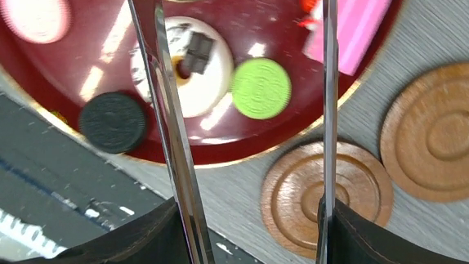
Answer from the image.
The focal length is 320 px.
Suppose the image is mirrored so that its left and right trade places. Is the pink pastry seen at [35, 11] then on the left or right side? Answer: Right
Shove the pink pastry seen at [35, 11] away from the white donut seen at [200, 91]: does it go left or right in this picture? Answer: Left
